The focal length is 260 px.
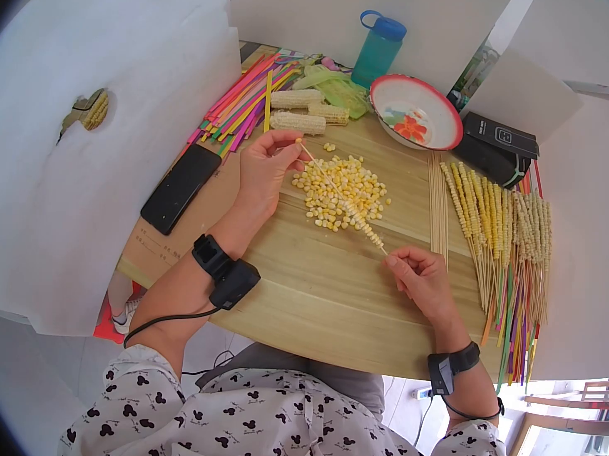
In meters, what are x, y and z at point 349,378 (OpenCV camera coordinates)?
(0.079, 0.296, 0.433)

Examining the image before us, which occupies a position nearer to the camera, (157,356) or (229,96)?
(157,356)

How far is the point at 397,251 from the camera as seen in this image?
0.343 m

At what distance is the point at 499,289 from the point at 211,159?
58.5 cm

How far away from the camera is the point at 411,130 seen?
1.584ft

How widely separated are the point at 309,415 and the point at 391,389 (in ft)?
3.012

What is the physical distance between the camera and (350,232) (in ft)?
1.322

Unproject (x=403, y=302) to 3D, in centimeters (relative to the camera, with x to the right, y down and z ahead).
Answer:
(14.9, 11.7, 35.9)

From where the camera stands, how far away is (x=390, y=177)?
443 millimetres

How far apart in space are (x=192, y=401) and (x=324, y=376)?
28.1 centimetres

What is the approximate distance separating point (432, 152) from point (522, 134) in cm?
23.8

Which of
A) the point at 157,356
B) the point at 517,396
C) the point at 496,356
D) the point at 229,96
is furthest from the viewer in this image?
the point at 517,396

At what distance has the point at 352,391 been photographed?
415mm

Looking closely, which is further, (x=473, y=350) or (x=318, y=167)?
(x=318, y=167)

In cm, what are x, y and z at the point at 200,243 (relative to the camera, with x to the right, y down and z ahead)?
(-13.5, 2.0, 31.0)

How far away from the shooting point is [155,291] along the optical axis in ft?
0.963

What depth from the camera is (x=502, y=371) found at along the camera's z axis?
0.315m

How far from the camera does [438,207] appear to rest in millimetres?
426

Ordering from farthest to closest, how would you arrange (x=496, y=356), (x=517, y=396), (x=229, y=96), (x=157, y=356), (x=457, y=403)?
(x=517, y=396) → (x=229, y=96) → (x=496, y=356) → (x=457, y=403) → (x=157, y=356)

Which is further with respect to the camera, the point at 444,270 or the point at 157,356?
the point at 444,270

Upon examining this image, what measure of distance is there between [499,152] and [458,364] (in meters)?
0.442

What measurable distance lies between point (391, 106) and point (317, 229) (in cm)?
33.6

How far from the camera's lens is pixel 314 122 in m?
0.438
